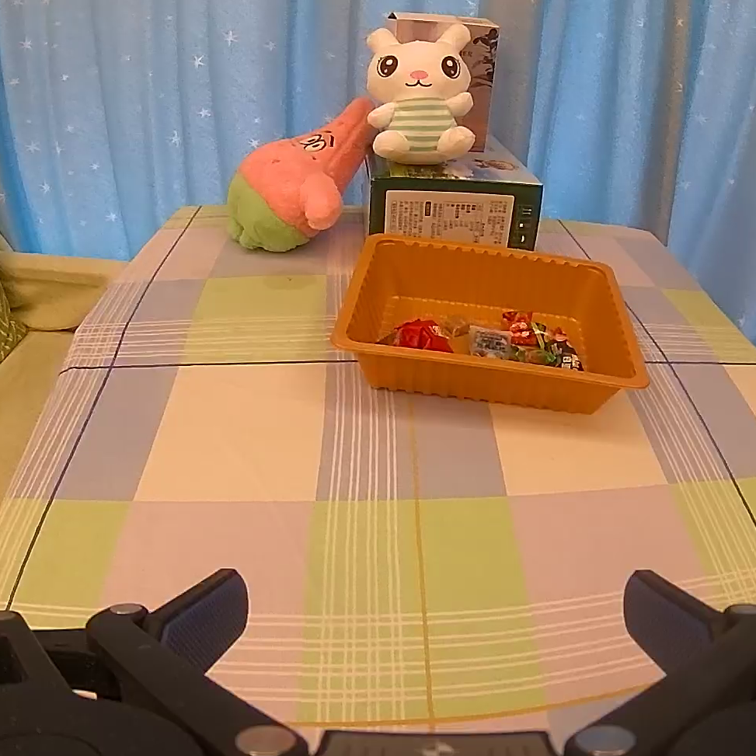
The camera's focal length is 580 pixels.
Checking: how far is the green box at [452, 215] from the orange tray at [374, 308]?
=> Approx. 16.9 cm.
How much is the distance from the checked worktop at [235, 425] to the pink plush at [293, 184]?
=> Approx. 34.7 cm.
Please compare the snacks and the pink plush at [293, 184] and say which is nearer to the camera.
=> The snacks.
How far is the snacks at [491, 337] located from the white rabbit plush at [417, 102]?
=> Approx. 29.6 cm.
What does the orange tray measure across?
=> Approx. 27.2 cm.
